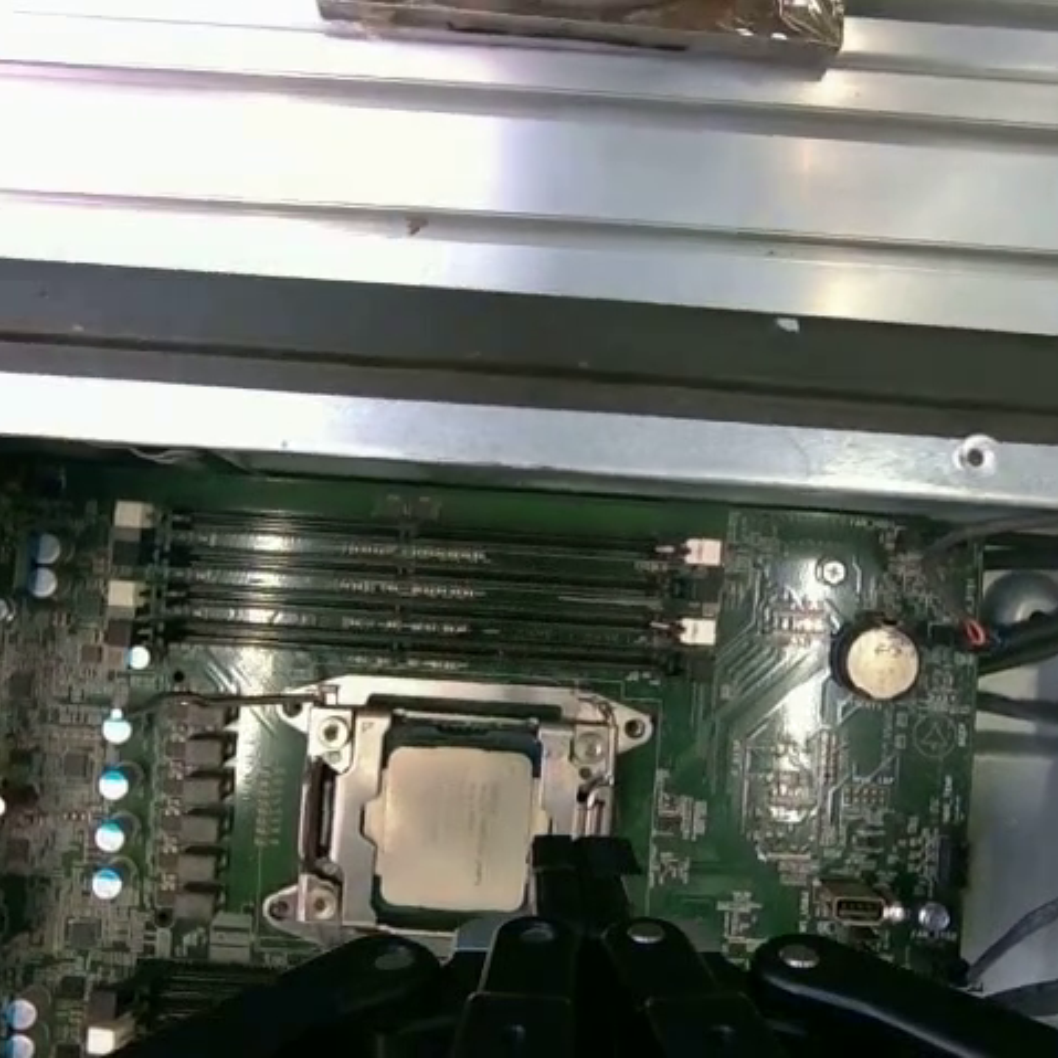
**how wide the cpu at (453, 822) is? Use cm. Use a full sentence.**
To fit around the cpu at (453, 822), the fingers should spread 4.6 cm.

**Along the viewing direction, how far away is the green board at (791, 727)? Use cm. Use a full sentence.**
The range from the camera to the green board at (791, 727) is 24.7 cm.

